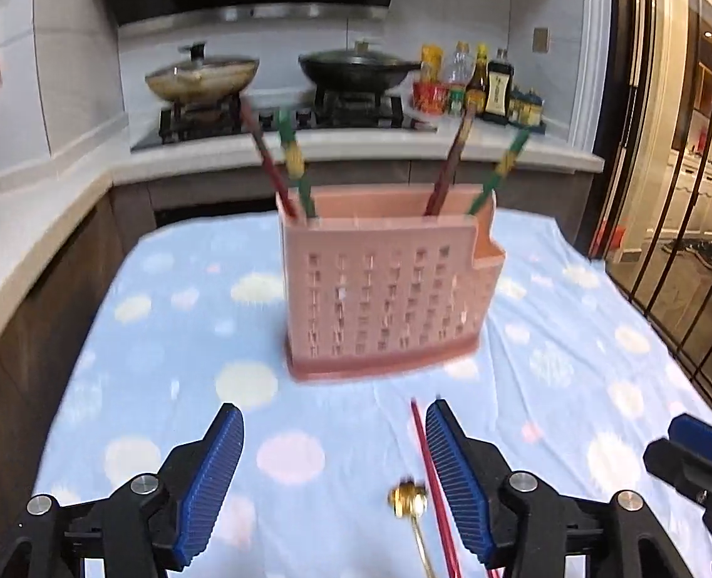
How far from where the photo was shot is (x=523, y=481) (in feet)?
0.244

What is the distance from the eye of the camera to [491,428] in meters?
0.287

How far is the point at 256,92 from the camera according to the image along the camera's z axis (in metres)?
1.166

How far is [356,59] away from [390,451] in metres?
0.928

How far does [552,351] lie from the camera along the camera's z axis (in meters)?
0.365

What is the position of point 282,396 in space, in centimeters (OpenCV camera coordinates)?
(-6.0, 8.8, 30.3)

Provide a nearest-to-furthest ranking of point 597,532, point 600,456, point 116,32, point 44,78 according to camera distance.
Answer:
point 597,532, point 600,456, point 44,78, point 116,32

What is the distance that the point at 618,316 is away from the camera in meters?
0.425

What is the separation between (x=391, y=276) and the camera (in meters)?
0.277

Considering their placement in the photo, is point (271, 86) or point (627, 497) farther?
point (271, 86)

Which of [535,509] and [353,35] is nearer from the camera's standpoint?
[535,509]

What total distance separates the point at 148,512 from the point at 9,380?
454mm

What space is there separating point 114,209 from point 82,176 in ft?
0.380

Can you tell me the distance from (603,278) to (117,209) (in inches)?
37.09

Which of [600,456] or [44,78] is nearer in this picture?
[600,456]

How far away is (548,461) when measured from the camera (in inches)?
10.16

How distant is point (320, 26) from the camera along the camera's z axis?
108.2 cm

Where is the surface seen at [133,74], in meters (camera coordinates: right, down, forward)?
(-0.736, -0.743, 1.001)

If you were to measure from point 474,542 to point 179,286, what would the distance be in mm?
424

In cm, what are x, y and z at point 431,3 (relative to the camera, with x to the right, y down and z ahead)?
(29.2, -104.1, 110.3)

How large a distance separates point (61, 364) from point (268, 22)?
1166 mm

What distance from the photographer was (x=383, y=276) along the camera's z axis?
27.2 cm

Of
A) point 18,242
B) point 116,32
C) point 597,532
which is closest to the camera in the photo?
point 597,532
